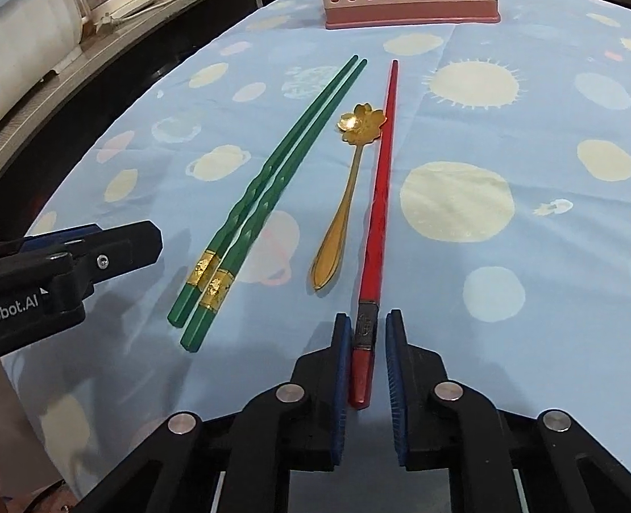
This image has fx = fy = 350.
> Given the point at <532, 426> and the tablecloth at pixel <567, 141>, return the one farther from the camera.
The tablecloth at pixel <567, 141>
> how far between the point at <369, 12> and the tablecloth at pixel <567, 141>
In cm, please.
24.8 centimeters
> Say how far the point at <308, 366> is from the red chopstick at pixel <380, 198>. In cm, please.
9.5 centimeters
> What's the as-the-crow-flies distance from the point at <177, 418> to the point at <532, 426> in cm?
7.8 centimeters
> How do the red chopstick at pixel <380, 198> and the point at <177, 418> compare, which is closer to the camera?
The point at <177, 418>
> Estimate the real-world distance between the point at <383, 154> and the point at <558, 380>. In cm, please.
13.6 centimeters
